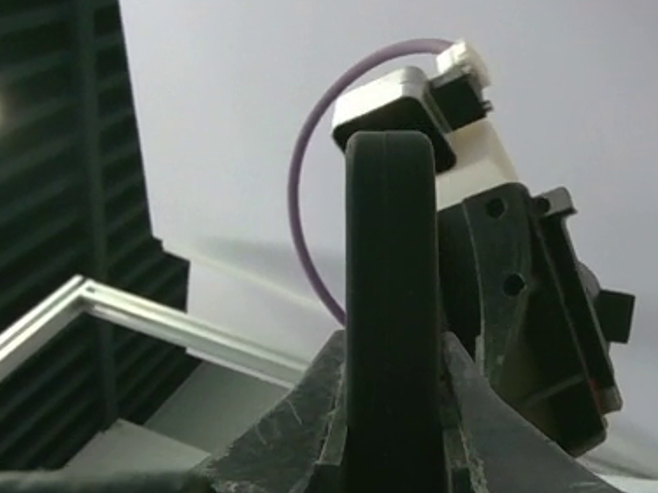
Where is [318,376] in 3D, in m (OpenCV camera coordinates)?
(-0.001, 0.020, 0.120)

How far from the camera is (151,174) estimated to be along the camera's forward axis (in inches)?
44.43

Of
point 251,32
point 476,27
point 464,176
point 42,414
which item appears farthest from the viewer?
point 42,414

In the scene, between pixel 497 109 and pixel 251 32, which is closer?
pixel 497 109

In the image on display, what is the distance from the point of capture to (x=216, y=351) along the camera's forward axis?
40.65 inches

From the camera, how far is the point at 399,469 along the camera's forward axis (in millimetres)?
96

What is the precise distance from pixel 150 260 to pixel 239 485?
3.48m

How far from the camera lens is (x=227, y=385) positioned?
3995 millimetres

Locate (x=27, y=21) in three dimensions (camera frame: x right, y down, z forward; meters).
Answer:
(-0.963, -0.721, 2.544)

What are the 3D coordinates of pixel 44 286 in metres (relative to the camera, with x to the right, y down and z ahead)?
(-1.075, 0.154, 3.013)

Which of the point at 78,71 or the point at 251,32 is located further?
the point at 78,71

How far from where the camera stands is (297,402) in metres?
0.11

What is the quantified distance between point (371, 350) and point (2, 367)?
929mm

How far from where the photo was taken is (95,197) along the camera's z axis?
2994mm

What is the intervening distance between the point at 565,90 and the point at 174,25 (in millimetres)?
476

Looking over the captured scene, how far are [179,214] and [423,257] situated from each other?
1.06 meters

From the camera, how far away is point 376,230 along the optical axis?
0.363 feet

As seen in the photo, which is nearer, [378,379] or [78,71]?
[378,379]

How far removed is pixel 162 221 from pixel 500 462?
1.13m

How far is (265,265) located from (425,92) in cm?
80.7

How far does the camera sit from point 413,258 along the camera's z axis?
10.9 cm

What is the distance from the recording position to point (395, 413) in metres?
0.10

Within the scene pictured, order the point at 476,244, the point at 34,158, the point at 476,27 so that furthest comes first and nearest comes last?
the point at 34,158, the point at 476,27, the point at 476,244
